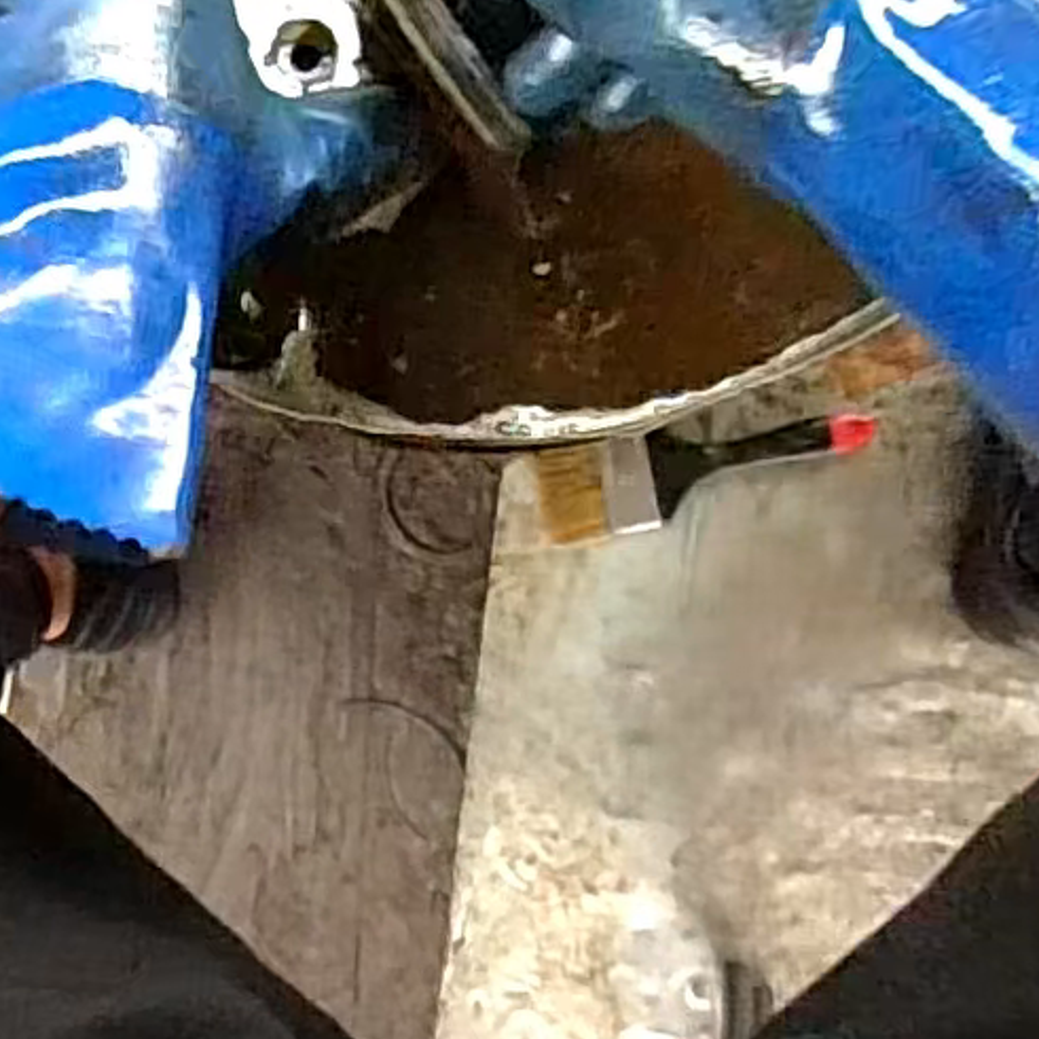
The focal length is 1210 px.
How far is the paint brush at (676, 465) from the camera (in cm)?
75.5
